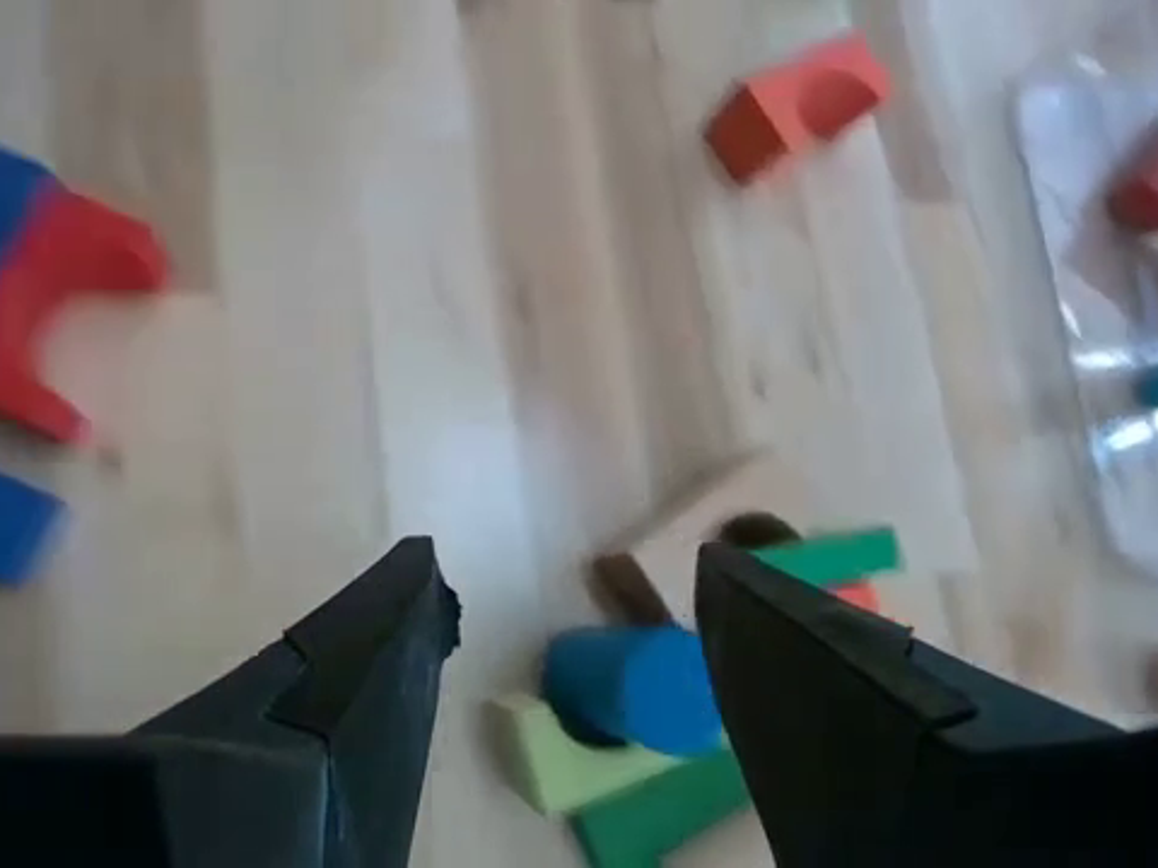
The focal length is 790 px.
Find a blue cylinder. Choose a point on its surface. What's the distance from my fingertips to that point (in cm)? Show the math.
Where the fingertips would meet: pixel (581, 570), depth: about 10.9 cm
Blue cylinder: pixel (626, 676), depth: about 18.8 cm
Ahead = object depth - fingertip depth = 18.8 - 10.9 = 7.9 cm
Right of the fingertips: about 1.8 cm
Down from the fingertips: about 3.9 cm
Straight-line distance = sqrt(ahead^2 + right^2 + down^2) = sqrt(7.9^2 + 1.8^2 + 3.9^2) = 9.0 cm
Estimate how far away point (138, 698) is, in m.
0.213
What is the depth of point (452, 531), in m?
0.245
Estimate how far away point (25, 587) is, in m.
0.211
